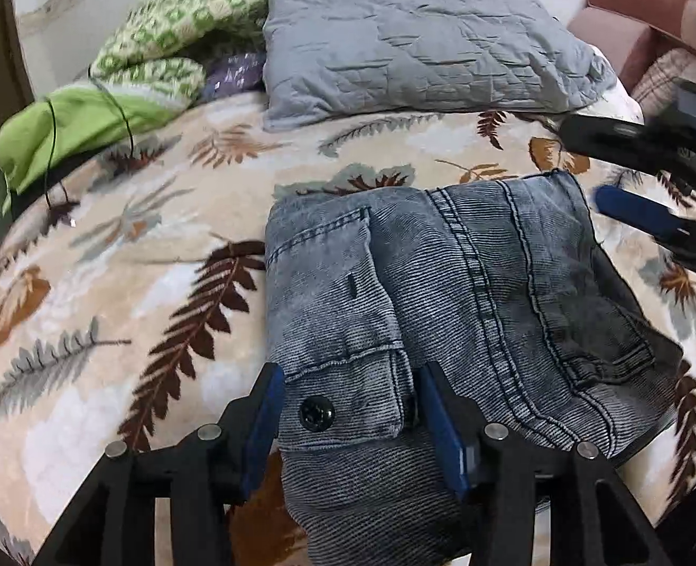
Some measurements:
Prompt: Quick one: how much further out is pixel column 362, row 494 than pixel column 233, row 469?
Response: ~2.6 cm.

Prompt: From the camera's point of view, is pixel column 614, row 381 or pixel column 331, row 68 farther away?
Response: Pixel column 331, row 68.

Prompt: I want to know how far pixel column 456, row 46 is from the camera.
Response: ~38.2 cm.

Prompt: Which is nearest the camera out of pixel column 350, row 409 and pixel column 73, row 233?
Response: Pixel column 350, row 409.

